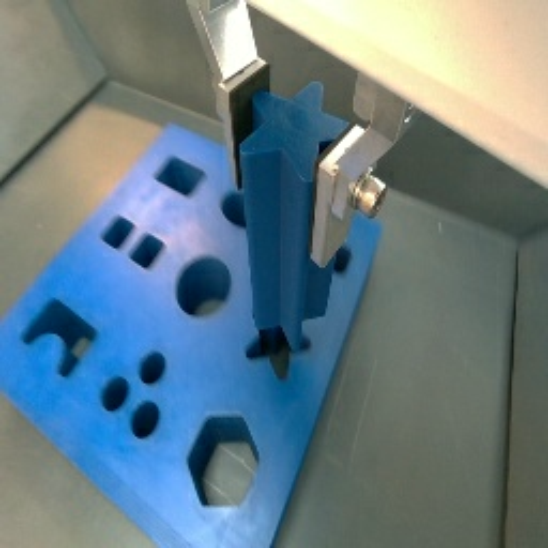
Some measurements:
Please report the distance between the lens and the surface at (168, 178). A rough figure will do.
32 cm.
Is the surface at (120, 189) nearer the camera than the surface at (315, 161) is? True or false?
False.
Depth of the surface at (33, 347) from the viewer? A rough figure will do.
23 cm.
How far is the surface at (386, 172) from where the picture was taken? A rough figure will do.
36 cm.
